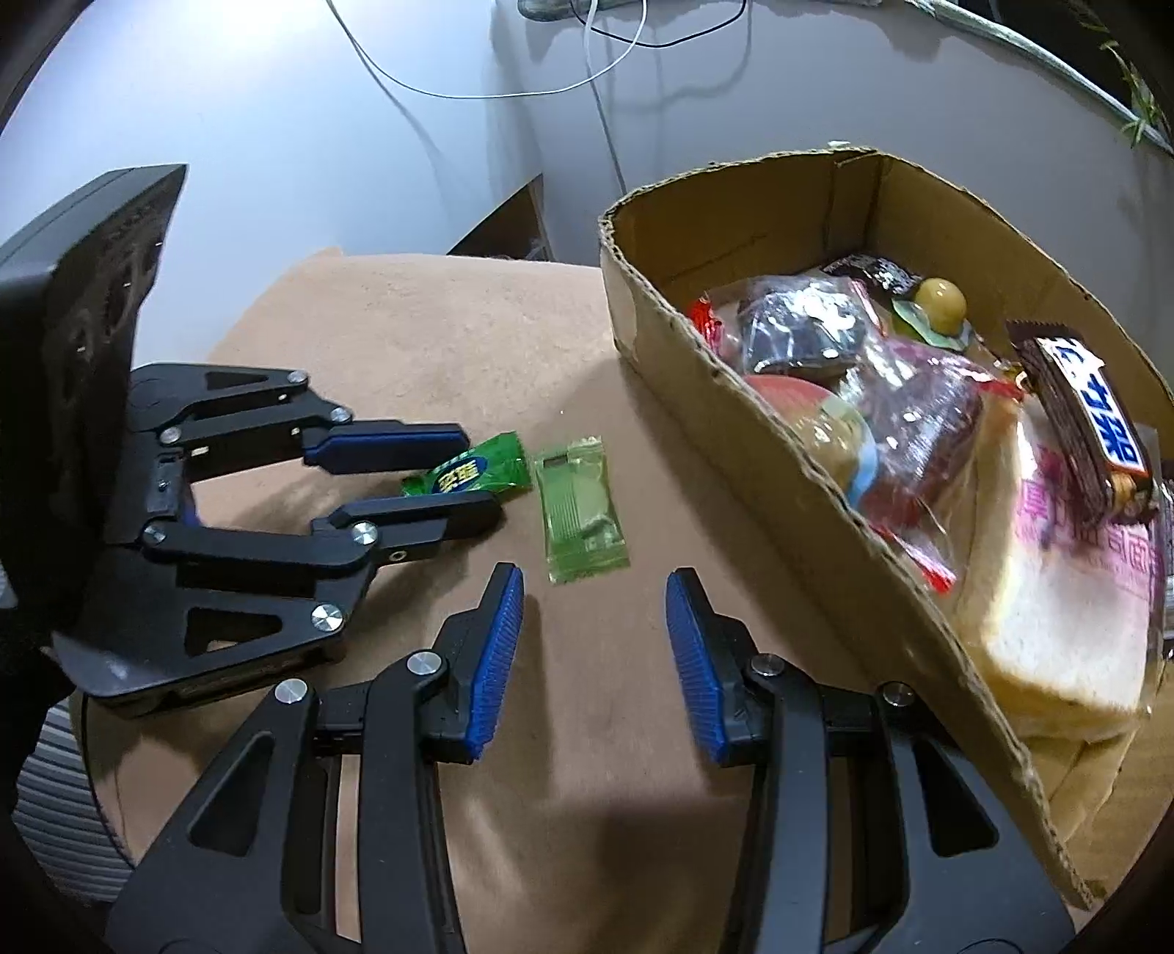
The width of the small green wafer packet at (585,538) is 2.2 centimetres.
The z-distance from the camera to the box is 16.0 centimetres.
Straight-line distance, the small green wafer packet at (585,538) to the box at (784,213): 15.7 centimetres.
